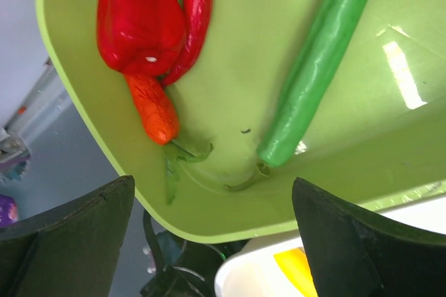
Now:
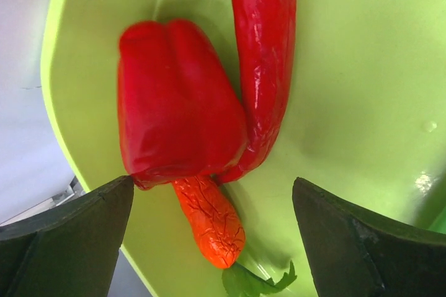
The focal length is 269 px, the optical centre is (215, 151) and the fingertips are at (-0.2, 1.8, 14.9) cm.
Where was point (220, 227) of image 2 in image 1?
[163, 109]
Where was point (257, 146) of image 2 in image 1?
[190, 47]
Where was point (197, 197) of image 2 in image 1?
[146, 89]
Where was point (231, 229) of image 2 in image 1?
[170, 112]
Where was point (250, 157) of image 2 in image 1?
[186, 58]
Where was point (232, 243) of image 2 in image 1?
[171, 122]
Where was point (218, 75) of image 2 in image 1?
out of view
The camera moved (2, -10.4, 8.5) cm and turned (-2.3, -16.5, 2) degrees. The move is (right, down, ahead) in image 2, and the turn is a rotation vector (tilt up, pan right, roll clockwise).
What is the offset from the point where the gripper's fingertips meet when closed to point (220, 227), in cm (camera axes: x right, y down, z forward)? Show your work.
In image 1: (163, 109)
Lens distortion: small
Without the rotation = (163, 109) rotated by (2.3, 16.5, -2) degrees = (239, 99)
Disparity in y = 99 - 227 = -128 px
Pixels from centre = 99 - 151 = -52 px
Depth = (focal length * move down - pixels from centre * move ahead) / disparity = (269 * (-10.4) - (-52) * 8.5) / (-128) = (-2797.6 - (-442)) / (-128) = -2355.6 / (-128) = 18.4 cm
Right of the camera = (x - centre x) * depth / focal length = (220 - 215) * 18.4 / 269 = 0.3 cm
Down from the camera = (y - centre y) * depth / focal length = (227 - 151) * 18.4 / 269 = 5.2 cm
Offset = (right, down, depth) - fingertips = (0.3, 5.2, 18.4) - (-0.2, 1.8, 14.9) = (0.5, 3.4, 3.5) cm
Is that point where the fingertips would close? no
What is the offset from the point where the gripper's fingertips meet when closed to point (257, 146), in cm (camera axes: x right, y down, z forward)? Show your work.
In image 1: (190, 47)
Lens distortion: small
Without the rotation = (190, 47) rotated by (2.3, 16.5, -2) degrees = (264, 32)
Disparity in y = 32 - 146 = -114 px
Pixels from centre = 32 - 151 = -119 px
Depth = (focal length * move down - pixels from centre * move ahead) / disparity = (269 * (-10.4) - (-119) * 8.5) / (-114) = (-2797.6 - (-1011.5)) / (-114) = -1786.1 / (-114) = 15.7 cm
Right of the camera = (x - centre x) * depth / focal length = (257 - 215) * 15.7 / 269 = 2.5 cm
Down from the camera = (y - centre y) * depth / focal length = (146 - 151) * 15.7 / 269 = -0.3 cm
Offset = (right, down, depth) - fingertips = (2.5, -0.3, 15.7) - (-0.2, 1.8, 14.9) = (2.7, -2.1, 0.8) cm
Is that point where the fingertips would close? no
